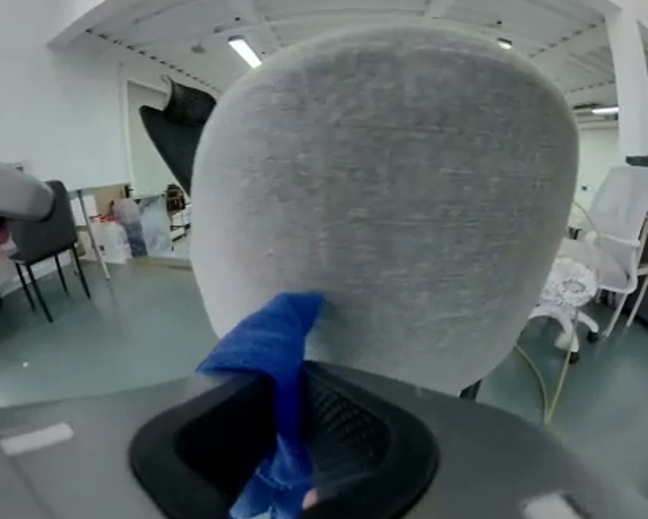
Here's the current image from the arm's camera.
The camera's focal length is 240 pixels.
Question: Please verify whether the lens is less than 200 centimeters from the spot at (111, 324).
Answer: yes

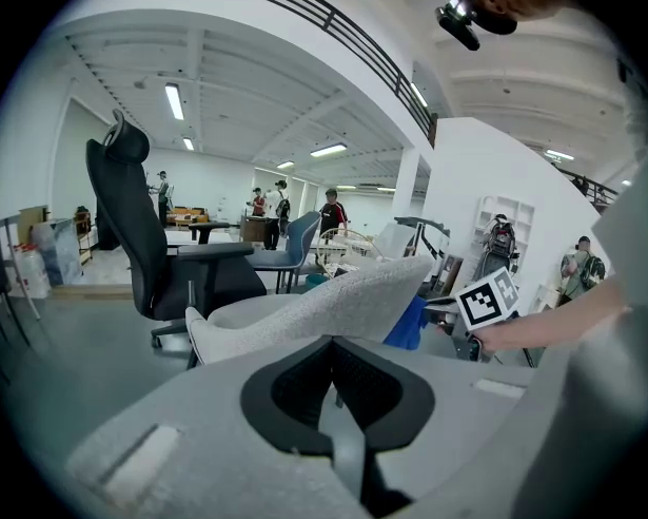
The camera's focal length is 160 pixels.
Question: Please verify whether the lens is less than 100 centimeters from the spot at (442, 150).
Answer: no

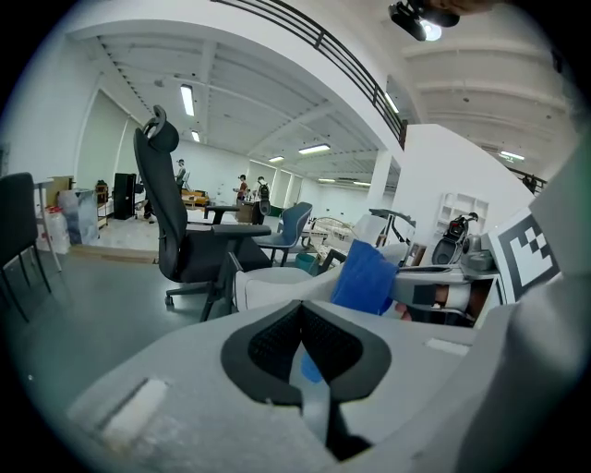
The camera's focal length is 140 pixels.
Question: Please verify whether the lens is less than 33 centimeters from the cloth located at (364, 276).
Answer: yes

